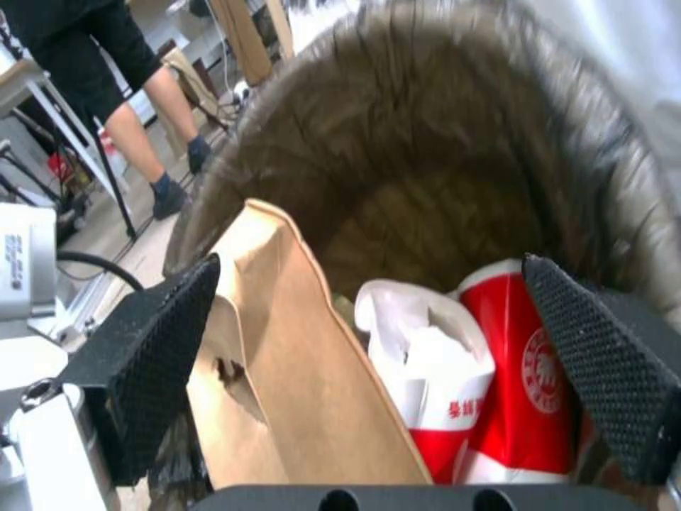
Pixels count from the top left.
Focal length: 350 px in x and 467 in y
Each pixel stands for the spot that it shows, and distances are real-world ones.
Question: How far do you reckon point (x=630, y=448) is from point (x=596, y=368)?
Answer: 1.5 centimeters.

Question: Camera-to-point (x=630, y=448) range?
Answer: 7.7 centimeters.

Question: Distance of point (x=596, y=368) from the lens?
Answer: 8.7 centimeters.

